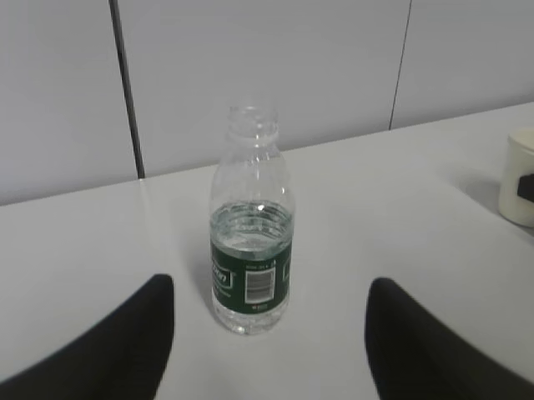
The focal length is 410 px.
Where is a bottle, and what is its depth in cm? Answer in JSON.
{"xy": [253, 202], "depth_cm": 26.4}
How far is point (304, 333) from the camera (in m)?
0.309
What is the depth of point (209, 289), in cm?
34.8
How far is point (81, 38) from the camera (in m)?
0.423
